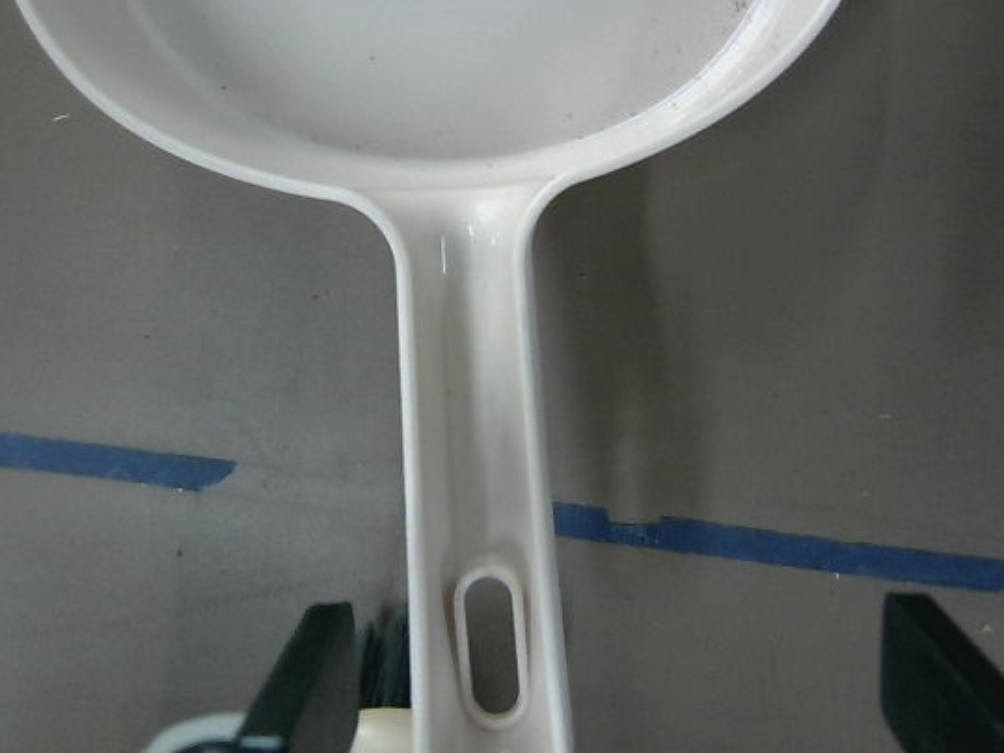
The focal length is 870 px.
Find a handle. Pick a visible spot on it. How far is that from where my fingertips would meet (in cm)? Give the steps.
Where the fingertips would meet: at (611, 618), depth ~ 16.0 cm
Handle: at (462, 533), depth ~ 18.2 cm
Ahead = object depth - fingertip depth = 18.2 - 16.0 = 2.2 cm
Right of the fingertips ~ -3.0 cm
Down from the fingertips ~ -1.0 cm
Straight-line distance = sqrt(ahead**2 + right**2 + down**2) = sqrt(2.2**2 + (-3.0)**2 + (-1.0)**2) = 3.9 cm
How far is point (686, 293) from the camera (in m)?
0.254
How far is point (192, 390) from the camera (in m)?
0.256
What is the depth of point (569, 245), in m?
0.253
